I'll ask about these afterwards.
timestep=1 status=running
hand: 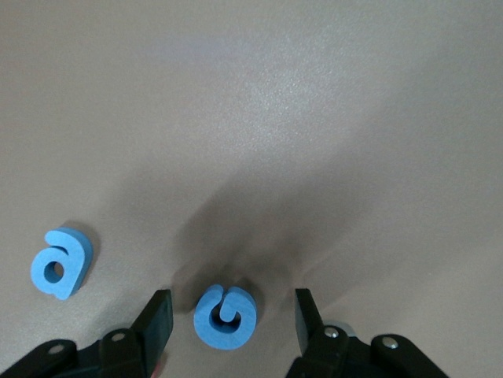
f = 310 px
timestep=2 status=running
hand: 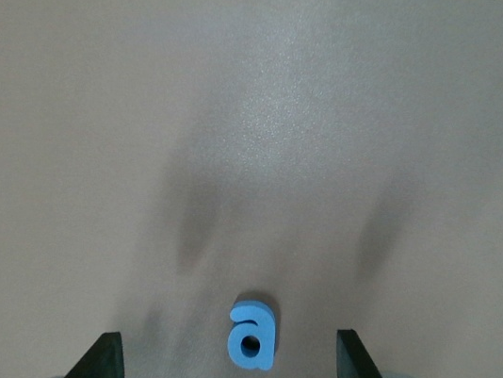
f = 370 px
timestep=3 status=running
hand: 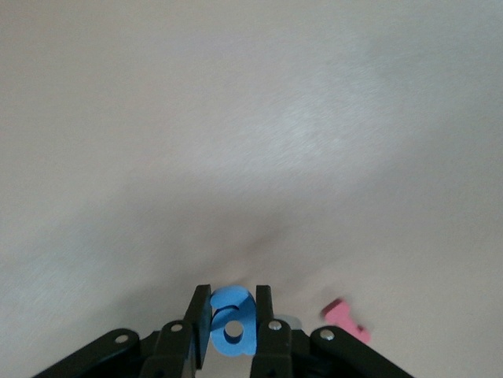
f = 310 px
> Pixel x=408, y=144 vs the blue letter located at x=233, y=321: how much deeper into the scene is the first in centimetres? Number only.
3.5
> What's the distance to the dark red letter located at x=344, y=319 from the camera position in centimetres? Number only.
18.8
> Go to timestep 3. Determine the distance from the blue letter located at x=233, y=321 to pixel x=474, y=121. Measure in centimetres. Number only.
19.0
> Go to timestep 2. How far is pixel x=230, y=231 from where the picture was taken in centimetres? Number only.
18.4
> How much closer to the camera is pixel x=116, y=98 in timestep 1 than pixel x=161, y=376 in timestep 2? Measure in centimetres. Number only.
4.2
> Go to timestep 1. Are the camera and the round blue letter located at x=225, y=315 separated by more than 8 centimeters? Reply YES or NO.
YES
